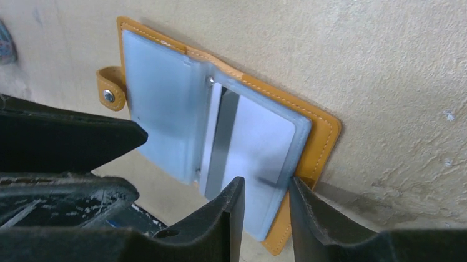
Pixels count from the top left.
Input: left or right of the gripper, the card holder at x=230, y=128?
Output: left
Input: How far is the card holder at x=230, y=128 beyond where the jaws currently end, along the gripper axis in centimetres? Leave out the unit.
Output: 2.6
